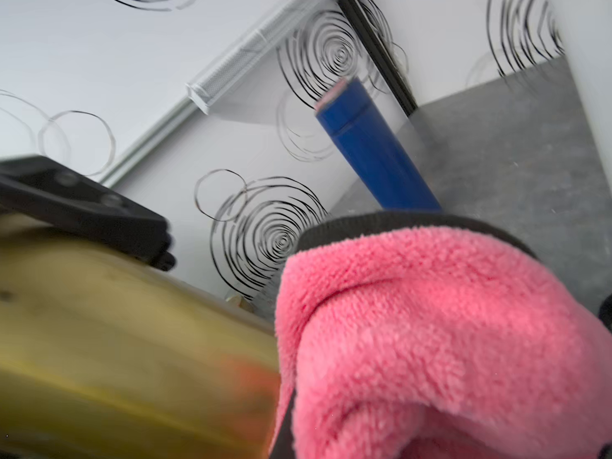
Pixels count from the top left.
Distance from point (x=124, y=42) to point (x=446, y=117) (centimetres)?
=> ~70 cm.
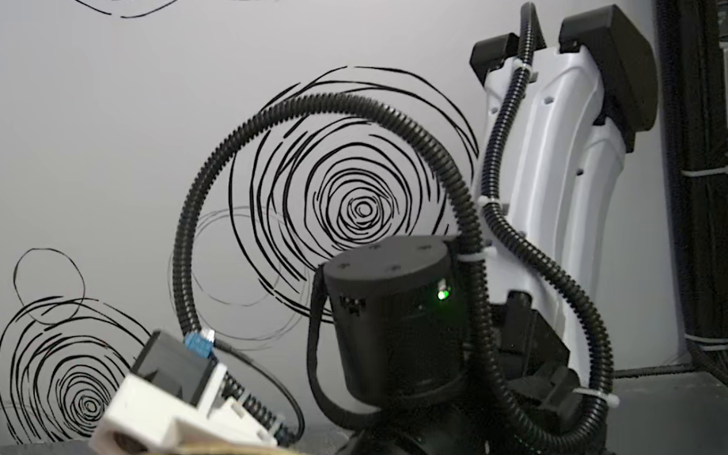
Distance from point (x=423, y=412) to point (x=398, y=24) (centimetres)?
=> ~50 cm.
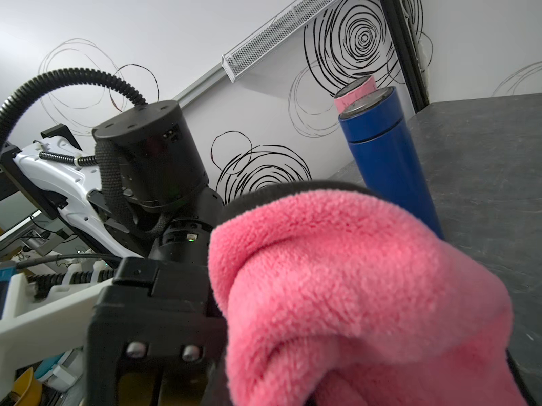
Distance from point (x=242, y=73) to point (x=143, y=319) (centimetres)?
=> ~55 cm.
